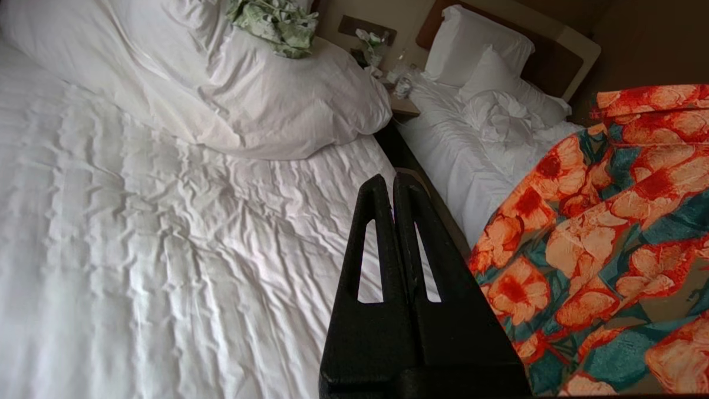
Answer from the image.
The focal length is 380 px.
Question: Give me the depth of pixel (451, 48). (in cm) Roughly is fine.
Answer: 212 cm or so.

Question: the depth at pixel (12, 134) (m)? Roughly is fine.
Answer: Its depth is about 0.83 m.

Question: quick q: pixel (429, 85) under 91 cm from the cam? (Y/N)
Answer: N

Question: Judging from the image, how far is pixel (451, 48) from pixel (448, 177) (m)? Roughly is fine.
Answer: ~0.82 m

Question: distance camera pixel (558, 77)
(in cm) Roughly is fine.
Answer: Maybe 263 cm.

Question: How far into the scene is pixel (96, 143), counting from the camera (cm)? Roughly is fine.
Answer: I'd estimate 91 cm.

